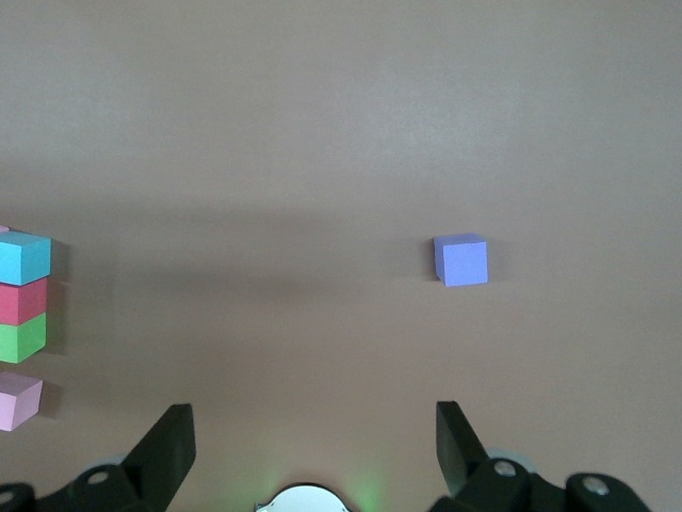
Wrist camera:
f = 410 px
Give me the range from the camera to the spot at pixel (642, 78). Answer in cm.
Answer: 56.5 cm
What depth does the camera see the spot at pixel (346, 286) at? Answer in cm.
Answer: 64.0 cm
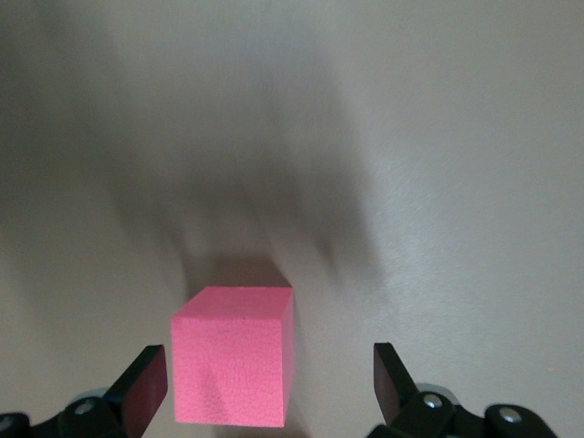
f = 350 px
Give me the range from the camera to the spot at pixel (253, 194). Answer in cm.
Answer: 22.9 cm
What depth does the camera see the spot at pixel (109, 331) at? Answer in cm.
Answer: 24.8 cm
